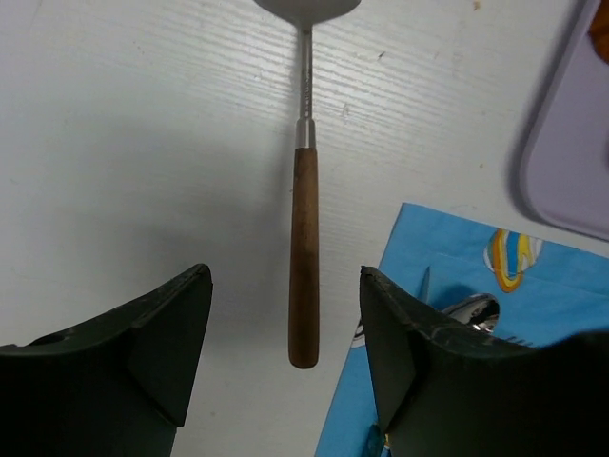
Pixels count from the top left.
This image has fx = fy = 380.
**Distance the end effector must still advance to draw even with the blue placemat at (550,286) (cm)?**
4.6 cm

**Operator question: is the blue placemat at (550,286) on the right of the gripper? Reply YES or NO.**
YES

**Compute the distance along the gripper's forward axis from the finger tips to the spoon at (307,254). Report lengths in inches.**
0.7 in

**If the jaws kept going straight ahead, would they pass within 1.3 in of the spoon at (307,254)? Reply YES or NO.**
YES

